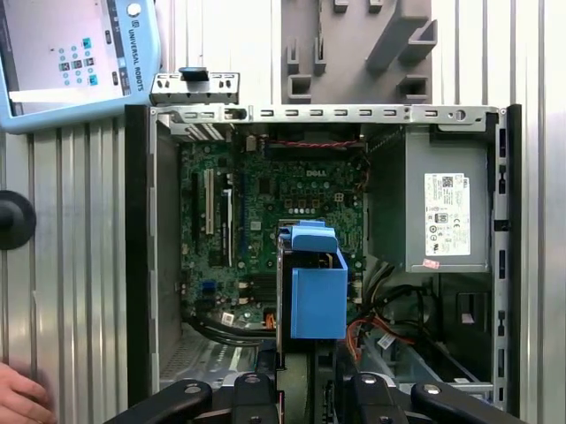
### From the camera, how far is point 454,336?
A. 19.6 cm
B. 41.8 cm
B. 41.8 cm

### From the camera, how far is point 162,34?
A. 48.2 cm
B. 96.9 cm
A. 48.2 cm

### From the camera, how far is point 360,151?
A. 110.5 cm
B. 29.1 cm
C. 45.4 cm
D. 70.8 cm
C. 45.4 cm

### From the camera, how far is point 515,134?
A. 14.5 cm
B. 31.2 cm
B. 31.2 cm

